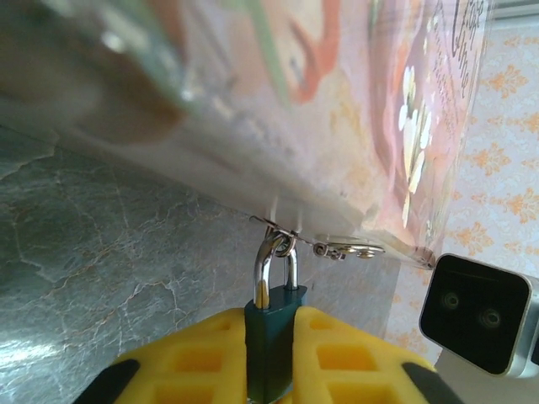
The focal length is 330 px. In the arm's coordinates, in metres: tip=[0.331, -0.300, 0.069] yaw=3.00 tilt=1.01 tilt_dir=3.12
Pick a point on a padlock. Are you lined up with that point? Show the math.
Padlock: pixel (270, 311)
Where the gripper would land if lowered vertically: (142, 270)
Error right in the image: about -0.008 m, after correcting for the viewing angle (in raw pixels, the point is right of the landing spot)
Error up in the image: about 0.011 m, after correcting for the viewing angle (in raw pixels, the point is below the landing spot)
Image right, in the arm's axes = (cos(yaw), sin(yaw)) = (cos(3.00), sin(3.00)) = (-0.990, 0.141)
Image up, in the arm's axes = (-sin(yaw), cos(yaw)) = (-0.141, -0.990)
Move = error right * image right + error up * image up = -0.008 * (-0.990, 0.141) + 0.011 * (-0.141, -0.990) = (0.006, -0.012) m
Goal = tip + move = (0.331, -0.300) + (0.006, -0.012) = (0.337, -0.312) m
Distance to move = sqrt(0.006^2 + (-0.012)^2) = 0.013 m
Lined up (within 0.02 m)? 0.013 < 0.02, so yes
